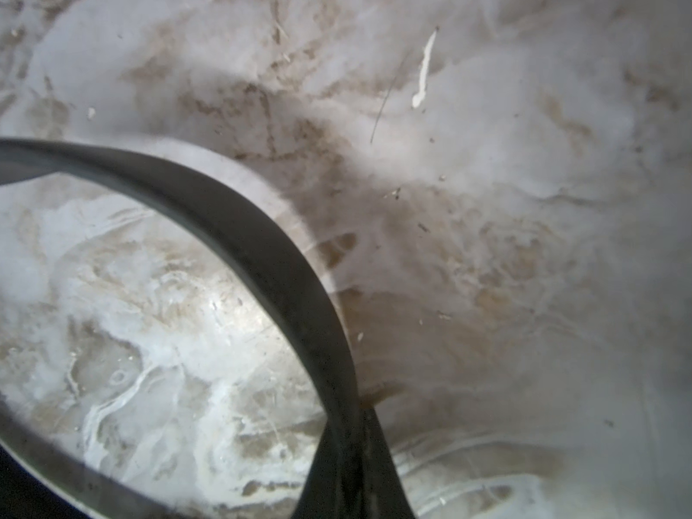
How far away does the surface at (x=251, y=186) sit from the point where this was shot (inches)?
3.7
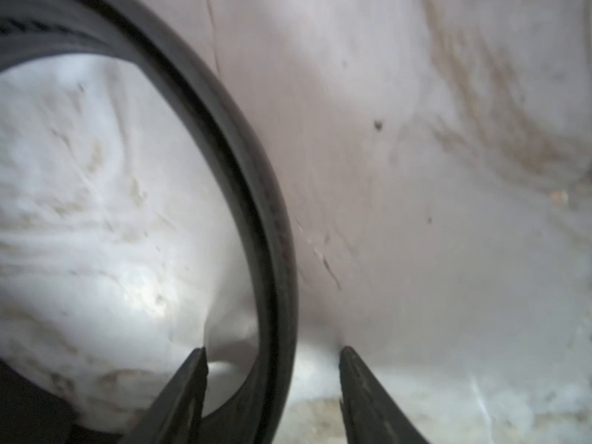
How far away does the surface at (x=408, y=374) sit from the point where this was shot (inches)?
4.0
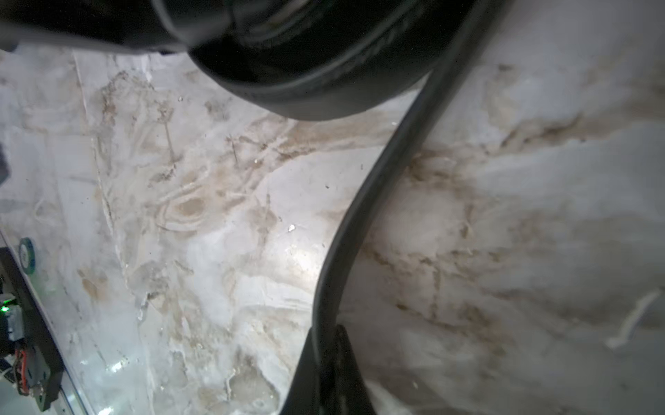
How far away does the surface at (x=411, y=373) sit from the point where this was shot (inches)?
3.5
